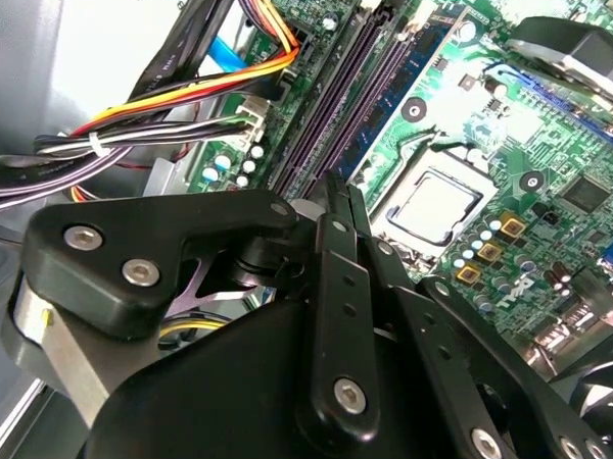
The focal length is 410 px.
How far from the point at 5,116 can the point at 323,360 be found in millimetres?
235

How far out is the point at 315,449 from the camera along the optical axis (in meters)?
0.061

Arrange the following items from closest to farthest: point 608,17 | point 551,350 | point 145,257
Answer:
point 145,257 → point 608,17 → point 551,350

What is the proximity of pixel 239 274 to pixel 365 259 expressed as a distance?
1.49 inches

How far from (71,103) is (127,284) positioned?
0.184m

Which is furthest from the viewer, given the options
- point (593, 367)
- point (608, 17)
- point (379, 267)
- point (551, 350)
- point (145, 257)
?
point (551, 350)

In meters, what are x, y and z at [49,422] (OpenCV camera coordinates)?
(-0.137, 0.103, 0.214)

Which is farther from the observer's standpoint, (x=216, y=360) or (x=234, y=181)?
(x=234, y=181)

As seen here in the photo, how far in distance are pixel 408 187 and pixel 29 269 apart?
0.565ft

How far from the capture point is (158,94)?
0.139 meters

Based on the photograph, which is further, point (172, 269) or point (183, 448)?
point (172, 269)

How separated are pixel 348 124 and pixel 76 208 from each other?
0.138m

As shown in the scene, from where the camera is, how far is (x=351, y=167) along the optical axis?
0.666 ft

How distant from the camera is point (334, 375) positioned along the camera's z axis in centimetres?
6.5

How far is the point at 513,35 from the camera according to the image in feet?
0.485

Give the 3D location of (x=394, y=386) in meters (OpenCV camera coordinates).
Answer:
(0.017, 0.031, 0.079)

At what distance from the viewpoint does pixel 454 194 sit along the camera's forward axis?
0.208 meters

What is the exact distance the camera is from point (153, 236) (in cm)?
8.3

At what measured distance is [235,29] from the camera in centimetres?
18.3

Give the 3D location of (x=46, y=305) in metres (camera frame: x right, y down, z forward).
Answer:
(-0.047, 0.014, 0.073)

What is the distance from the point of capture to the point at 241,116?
0.168m
